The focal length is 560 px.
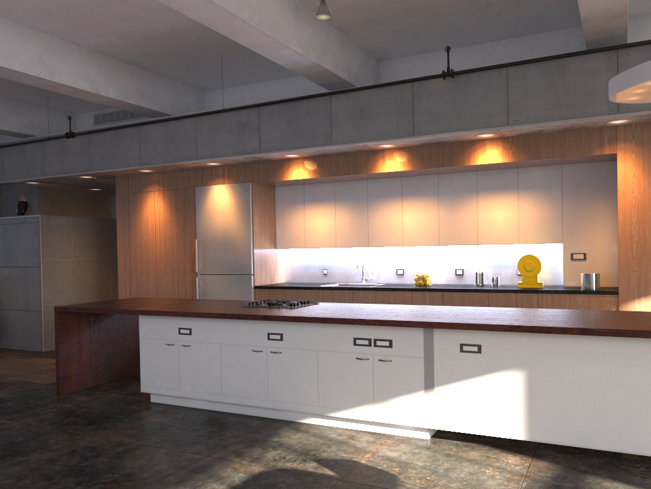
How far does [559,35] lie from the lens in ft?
21.1

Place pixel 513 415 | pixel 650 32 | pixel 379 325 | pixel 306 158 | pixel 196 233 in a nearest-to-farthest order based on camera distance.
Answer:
pixel 513 415, pixel 379 325, pixel 650 32, pixel 306 158, pixel 196 233

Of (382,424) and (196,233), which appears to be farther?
(196,233)

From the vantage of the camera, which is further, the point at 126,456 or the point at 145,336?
the point at 145,336

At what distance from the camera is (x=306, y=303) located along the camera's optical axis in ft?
19.1

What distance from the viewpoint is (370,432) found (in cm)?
468

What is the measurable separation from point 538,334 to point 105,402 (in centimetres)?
432

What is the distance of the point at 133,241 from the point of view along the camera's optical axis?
8603 mm

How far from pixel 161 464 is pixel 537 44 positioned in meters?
5.85

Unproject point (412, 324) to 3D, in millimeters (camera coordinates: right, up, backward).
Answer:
(483, -518, -4321)

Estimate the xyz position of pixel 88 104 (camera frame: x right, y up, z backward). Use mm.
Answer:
(-4281, 2496, -9213)

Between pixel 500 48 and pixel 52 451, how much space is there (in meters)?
6.18

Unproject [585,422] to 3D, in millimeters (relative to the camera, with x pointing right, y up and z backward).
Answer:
(1643, -1149, -3911)

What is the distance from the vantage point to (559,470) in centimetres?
380

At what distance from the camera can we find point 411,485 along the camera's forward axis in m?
3.61

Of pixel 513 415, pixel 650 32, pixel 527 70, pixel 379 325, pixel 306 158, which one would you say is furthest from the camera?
pixel 306 158

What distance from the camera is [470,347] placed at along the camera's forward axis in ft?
13.9

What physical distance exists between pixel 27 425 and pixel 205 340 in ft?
5.59

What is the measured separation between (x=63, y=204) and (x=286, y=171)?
174 inches

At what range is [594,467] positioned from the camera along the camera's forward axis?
3854 mm

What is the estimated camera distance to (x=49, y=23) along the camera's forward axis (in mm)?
5961

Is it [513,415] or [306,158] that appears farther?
[306,158]

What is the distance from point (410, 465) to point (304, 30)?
13.8 ft
